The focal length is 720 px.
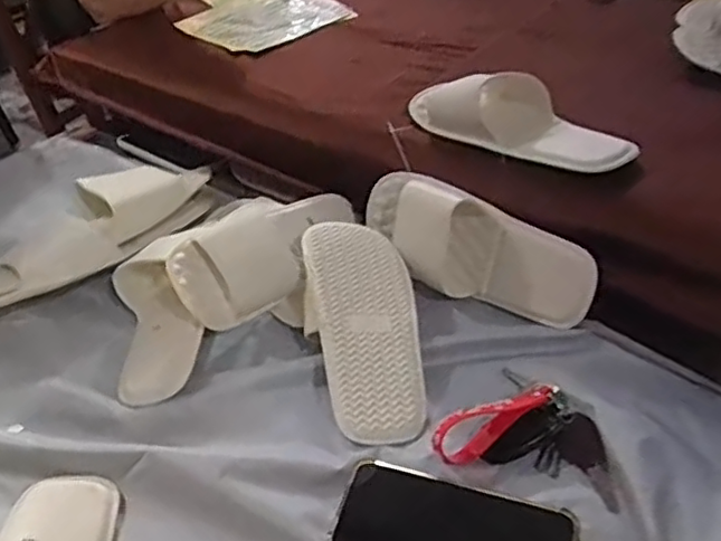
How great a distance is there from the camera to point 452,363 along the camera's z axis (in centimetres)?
64.0

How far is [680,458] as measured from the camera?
1.769 ft

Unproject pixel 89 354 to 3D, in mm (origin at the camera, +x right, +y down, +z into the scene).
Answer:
(-259, 81, 678)

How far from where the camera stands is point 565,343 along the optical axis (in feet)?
2.110

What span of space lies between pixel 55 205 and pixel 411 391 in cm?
56.8

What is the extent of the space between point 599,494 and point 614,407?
0.079 metres

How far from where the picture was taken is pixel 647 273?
613 mm

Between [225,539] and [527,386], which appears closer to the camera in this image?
[225,539]

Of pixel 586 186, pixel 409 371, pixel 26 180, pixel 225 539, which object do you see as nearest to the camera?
pixel 225 539

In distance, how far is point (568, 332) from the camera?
646 mm

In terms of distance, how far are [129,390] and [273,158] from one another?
0.334m

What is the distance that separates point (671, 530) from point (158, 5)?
95.7cm

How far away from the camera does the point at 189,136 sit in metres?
0.892

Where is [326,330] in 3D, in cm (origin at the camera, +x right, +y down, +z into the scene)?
(-2.9, 5.2, 61.8)

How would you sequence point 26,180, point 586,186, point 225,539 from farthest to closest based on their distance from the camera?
point 26,180 → point 586,186 → point 225,539

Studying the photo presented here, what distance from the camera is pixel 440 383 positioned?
0.626 meters

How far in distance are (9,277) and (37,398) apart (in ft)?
0.484

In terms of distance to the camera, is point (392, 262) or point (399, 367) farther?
point (392, 262)

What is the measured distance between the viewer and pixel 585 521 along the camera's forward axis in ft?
1.697

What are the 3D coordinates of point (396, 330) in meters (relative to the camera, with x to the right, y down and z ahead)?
(0.031, 0.053, 0.634)

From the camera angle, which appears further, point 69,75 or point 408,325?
point 69,75

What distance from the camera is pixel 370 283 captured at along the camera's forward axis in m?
0.666

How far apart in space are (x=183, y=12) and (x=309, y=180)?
47.0 centimetres
